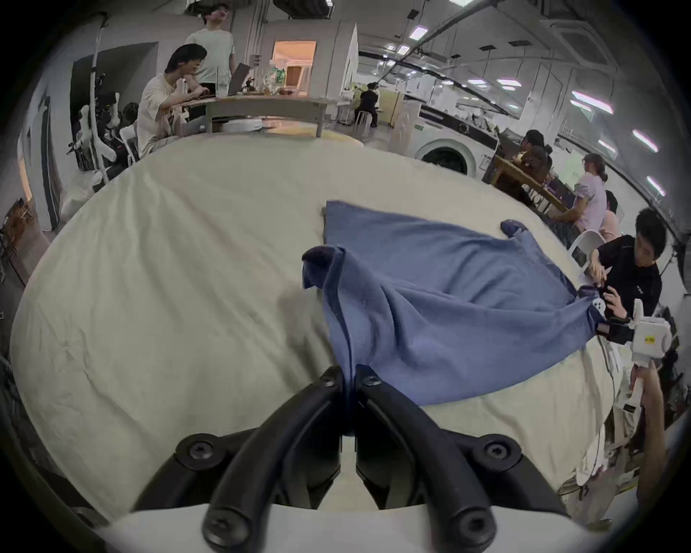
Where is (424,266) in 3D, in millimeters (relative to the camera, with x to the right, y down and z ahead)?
(106, -14, 264)

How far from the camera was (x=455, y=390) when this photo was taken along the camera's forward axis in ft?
0.528

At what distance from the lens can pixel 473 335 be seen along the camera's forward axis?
197 mm

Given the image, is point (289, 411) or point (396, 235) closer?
point (289, 411)

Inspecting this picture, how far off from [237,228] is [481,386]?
361 mm

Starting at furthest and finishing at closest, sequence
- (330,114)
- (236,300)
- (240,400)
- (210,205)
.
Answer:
(330,114)
(210,205)
(236,300)
(240,400)

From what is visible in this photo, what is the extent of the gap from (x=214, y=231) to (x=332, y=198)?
0.213 m

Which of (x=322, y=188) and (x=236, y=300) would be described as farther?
(x=322, y=188)

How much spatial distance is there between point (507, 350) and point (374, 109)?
20.021 feet

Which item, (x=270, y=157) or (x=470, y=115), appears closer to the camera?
(x=270, y=157)

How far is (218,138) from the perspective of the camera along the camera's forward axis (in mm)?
596

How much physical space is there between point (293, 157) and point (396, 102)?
680.2 cm

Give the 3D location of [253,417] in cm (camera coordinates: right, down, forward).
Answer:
(-7.3, 11.2, 12.9)

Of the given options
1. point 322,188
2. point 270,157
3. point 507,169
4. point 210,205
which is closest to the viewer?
point 210,205

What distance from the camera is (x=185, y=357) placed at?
14.1 cm

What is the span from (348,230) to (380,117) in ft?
22.368

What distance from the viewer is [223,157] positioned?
17.35 inches

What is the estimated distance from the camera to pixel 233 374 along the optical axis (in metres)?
0.146

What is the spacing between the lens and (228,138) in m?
0.601

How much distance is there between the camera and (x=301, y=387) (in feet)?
0.505

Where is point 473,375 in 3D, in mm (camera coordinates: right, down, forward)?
(133, 102, 171)

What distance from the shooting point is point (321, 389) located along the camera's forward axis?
8.3 centimetres

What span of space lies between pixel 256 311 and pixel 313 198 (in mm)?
238
